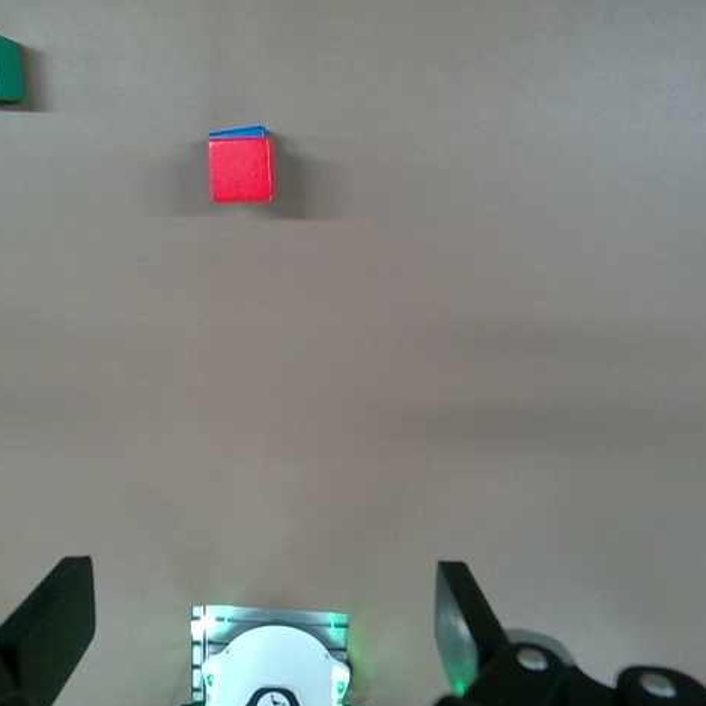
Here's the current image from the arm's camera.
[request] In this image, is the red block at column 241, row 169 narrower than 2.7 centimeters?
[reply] no
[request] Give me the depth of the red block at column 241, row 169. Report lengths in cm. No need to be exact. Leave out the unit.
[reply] 50
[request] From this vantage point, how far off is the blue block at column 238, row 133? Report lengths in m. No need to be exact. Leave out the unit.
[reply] 0.51
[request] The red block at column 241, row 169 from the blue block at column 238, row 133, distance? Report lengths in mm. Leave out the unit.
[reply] 34
